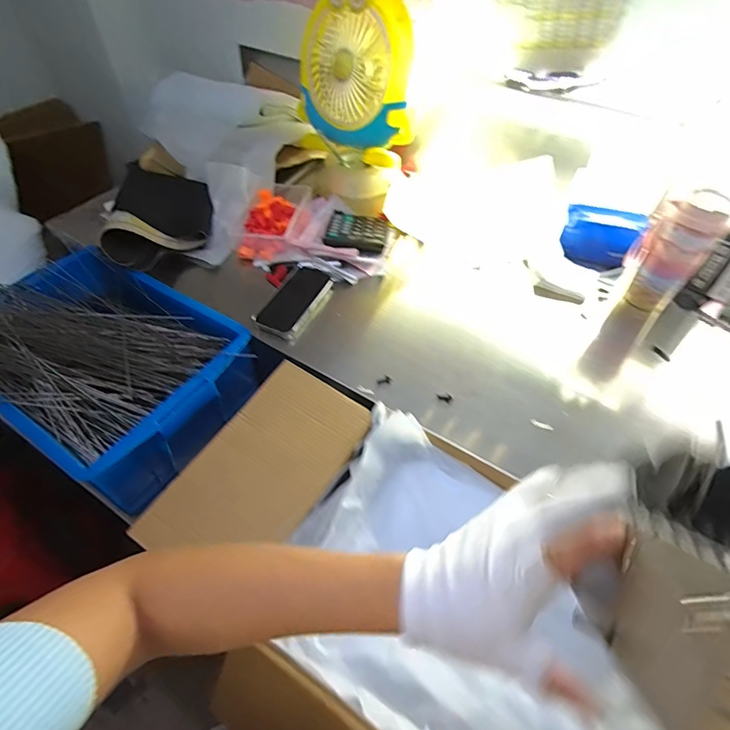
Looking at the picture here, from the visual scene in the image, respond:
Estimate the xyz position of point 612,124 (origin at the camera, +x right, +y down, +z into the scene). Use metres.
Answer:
(0.429, -0.416, 0.760)

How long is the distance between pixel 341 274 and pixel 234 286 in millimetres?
226

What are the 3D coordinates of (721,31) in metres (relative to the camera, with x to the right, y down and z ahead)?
(0.513, -0.480, 0.632)

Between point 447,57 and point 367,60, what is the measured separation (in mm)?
188

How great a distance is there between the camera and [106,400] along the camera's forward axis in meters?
0.62

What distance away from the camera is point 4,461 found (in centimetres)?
85.0

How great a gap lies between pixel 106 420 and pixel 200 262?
0.32m

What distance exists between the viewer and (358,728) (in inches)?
15.93

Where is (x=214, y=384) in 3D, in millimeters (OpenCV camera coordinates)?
(-213, 27, 621)

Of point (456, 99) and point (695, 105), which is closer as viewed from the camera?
point (695, 105)

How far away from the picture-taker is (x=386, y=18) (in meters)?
0.72

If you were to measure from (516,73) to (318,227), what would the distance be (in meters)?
0.46

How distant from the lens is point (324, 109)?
32.90 inches

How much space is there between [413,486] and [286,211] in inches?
21.67

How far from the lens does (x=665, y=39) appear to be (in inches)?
26.38

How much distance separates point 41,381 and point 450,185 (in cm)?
88.2

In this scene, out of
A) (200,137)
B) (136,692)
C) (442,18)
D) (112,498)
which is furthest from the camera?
(200,137)

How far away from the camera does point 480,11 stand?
30.66 inches

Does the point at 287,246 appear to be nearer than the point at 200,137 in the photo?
Yes

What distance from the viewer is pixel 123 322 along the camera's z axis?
2.136 feet

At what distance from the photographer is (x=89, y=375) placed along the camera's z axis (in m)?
0.62

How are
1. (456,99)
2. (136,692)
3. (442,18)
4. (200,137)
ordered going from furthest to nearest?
(200,137)
(456,99)
(442,18)
(136,692)

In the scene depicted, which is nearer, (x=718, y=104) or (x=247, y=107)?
(x=718, y=104)
